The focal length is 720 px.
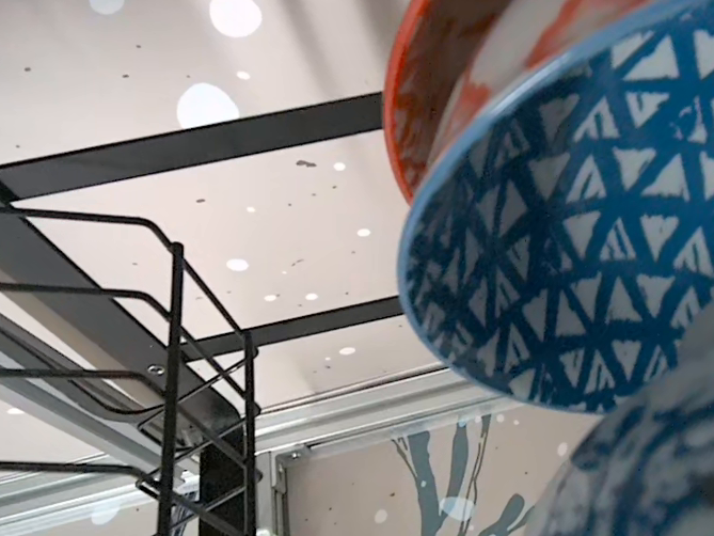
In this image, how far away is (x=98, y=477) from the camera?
2.357ft

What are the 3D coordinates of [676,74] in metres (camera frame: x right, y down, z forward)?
(0.065, -0.037, 0.137)

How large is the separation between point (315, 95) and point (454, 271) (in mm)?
290

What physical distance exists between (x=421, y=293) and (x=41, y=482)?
2.261ft

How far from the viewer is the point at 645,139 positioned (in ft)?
0.479

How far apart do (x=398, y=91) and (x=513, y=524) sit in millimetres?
561

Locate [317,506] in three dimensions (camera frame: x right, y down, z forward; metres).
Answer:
(-0.028, 0.202, 0.674)

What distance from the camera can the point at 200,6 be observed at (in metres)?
0.354

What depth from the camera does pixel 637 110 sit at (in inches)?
5.61

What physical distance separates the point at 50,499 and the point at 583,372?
67.4 cm

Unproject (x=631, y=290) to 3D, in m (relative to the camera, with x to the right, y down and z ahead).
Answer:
(0.063, 0.005, 0.154)

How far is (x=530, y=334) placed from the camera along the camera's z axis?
146 millimetres

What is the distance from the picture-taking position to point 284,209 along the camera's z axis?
1.556ft

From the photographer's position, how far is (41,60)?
37.8 cm

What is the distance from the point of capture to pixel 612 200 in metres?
0.150

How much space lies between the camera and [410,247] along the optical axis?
108mm

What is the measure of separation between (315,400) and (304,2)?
0.404m
